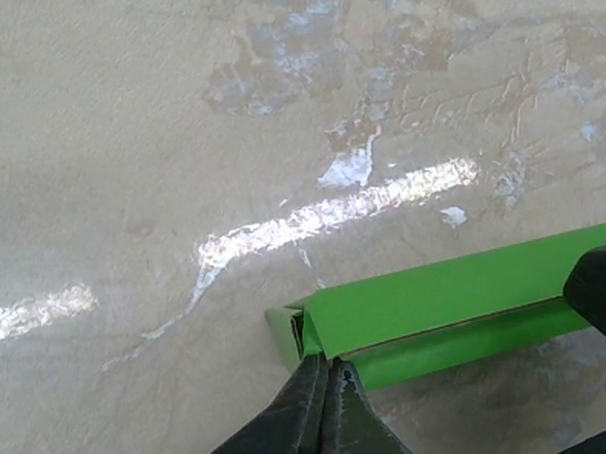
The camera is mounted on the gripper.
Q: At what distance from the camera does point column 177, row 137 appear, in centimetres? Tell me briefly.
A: Point column 177, row 137 has a depth from the camera of 24.2 centimetres.
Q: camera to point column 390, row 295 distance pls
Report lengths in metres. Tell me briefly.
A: Looking through the camera, point column 390, row 295 is about 0.148 metres away.
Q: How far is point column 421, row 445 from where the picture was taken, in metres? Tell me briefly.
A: In camera coordinates, point column 421, row 445 has a depth of 0.226 metres.
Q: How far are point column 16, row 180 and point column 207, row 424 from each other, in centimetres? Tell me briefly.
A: The 3D distance between point column 16, row 180 and point column 207, row 424 comes to 11.4 centimetres.
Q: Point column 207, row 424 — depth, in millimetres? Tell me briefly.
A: From the viewpoint of this photo, point column 207, row 424 is 220 millimetres away.
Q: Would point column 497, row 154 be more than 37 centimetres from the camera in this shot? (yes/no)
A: No.
